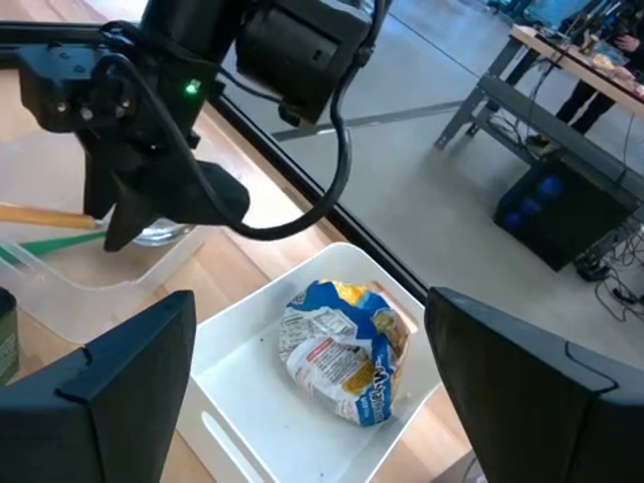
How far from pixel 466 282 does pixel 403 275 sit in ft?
5.736

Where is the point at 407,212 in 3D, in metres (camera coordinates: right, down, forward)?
(0.438, -0.152, 2.341)

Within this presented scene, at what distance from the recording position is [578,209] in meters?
2.364

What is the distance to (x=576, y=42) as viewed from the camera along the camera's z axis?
96.87 inches

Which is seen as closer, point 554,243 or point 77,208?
point 77,208

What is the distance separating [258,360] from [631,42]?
3004 millimetres

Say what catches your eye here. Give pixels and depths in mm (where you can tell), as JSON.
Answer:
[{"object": "crumpled food packet", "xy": [337, 352], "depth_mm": 315}, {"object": "clear tray", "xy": [141, 274]}, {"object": "white tub", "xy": [255, 411], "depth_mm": 329}]

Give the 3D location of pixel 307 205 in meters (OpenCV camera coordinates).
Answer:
(-0.019, -0.044, 0.537)

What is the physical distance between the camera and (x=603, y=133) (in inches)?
129.53

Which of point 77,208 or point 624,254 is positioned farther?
point 624,254

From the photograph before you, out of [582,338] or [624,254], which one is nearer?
[582,338]

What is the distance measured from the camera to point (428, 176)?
2.714 m

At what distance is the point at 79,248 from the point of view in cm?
35.5

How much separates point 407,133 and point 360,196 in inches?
39.03

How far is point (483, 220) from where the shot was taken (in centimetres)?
262.2

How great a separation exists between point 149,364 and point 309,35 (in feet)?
0.780

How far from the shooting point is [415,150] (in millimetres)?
2886

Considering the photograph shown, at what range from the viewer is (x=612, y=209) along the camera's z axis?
2.275 metres
